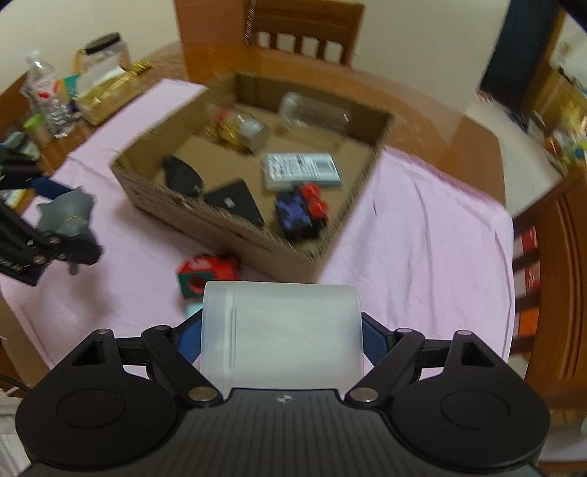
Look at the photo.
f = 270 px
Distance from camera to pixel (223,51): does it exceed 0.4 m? Yep.
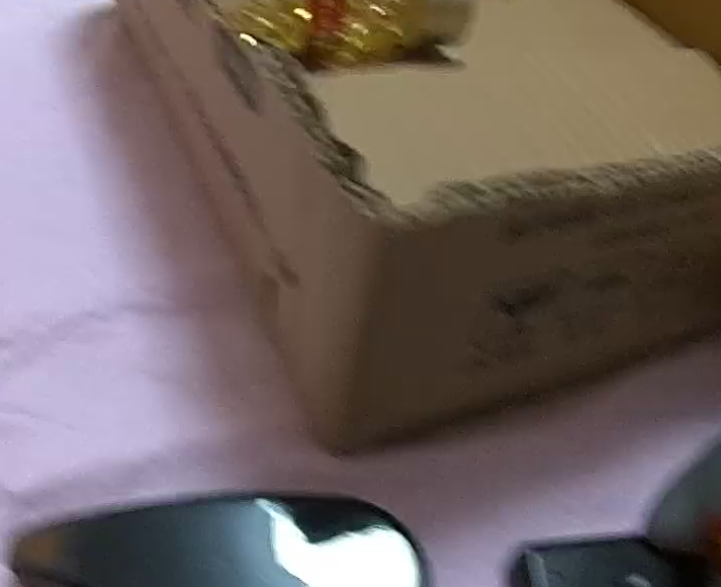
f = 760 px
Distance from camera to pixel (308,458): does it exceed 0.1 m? Yep.
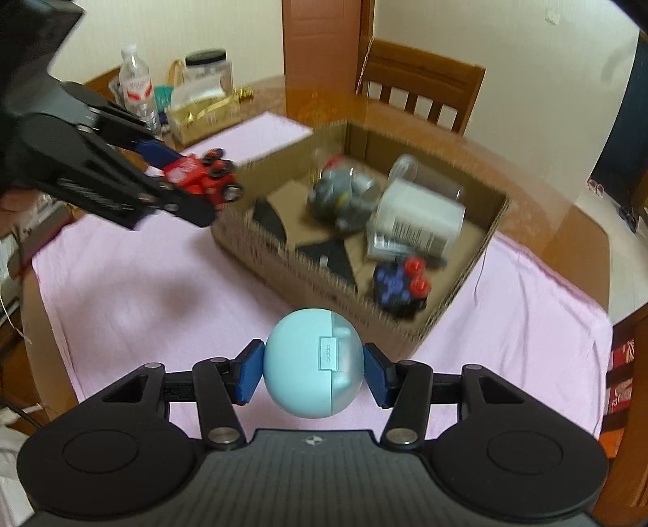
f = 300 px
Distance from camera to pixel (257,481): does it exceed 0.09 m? Nope.
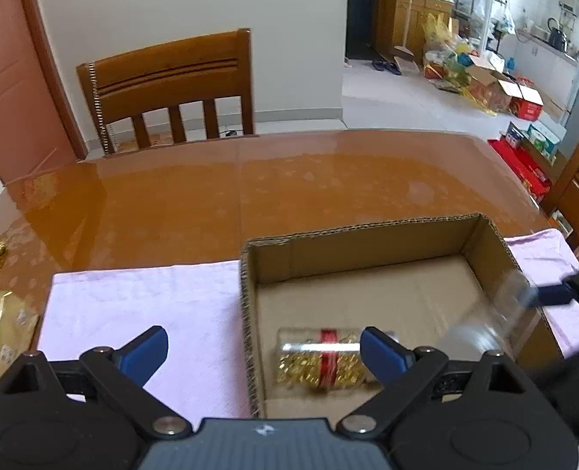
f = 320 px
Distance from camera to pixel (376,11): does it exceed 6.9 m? Nope.
